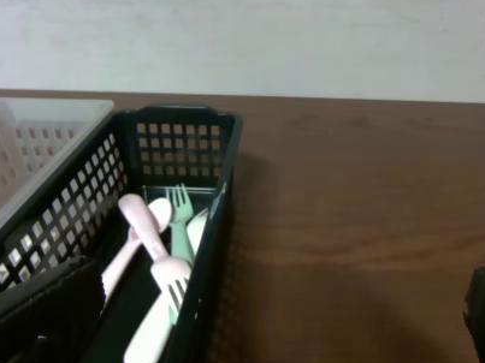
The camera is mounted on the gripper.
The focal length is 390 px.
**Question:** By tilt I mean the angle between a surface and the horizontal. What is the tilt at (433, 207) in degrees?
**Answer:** 0

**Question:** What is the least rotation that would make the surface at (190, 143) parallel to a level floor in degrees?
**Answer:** 88

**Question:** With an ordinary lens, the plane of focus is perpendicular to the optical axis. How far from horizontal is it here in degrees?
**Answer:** 55

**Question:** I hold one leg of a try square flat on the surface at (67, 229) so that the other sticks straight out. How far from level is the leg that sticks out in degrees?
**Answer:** 2

